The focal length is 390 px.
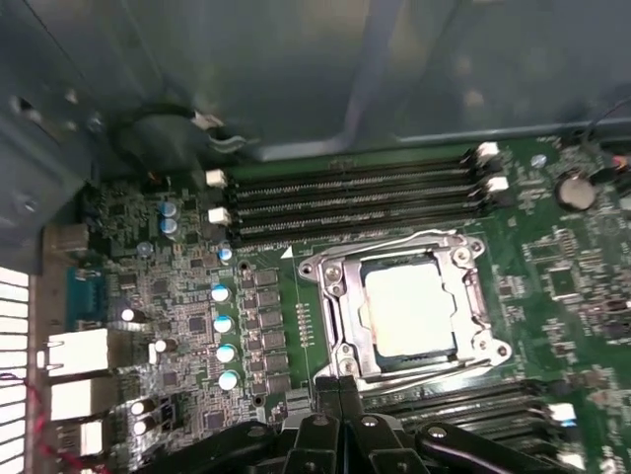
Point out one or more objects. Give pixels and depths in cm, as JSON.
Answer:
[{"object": "cpu", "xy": [410, 309], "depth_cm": 19.6}]

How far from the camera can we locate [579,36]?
156 millimetres

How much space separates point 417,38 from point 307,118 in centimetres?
6.4

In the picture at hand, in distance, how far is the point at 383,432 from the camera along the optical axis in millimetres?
104

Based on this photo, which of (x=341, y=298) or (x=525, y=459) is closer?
(x=525, y=459)

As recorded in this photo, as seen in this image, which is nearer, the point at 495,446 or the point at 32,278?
the point at 495,446

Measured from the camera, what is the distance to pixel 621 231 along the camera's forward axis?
22.5 cm

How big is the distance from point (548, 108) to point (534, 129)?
23 millimetres

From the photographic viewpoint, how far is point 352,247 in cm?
20.9

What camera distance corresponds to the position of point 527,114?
213 mm

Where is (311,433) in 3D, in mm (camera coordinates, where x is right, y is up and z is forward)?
(-1, -50, 102)

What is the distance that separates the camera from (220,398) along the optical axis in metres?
0.186

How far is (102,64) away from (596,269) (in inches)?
10.20

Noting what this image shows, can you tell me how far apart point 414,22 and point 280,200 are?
0.107 meters

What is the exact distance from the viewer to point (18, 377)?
14.6 cm

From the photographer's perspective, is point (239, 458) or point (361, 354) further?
point (361, 354)

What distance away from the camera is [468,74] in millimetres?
170

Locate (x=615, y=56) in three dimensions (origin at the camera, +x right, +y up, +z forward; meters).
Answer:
(0.135, 0.082, 0.173)
